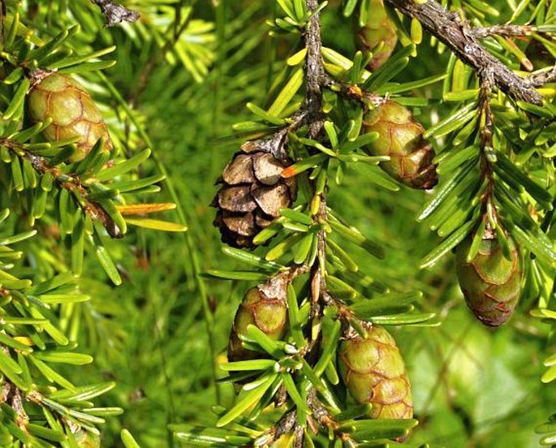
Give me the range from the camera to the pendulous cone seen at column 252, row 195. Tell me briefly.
Measured from the camera, the pendulous cone seen at column 252, row 195 is 283 mm away.
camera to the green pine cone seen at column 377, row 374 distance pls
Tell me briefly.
The green pine cone seen at column 377, row 374 is at a depth of 274 mm.
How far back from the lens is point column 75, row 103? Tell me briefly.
The range from the camera to point column 75, row 103 is 286 mm.
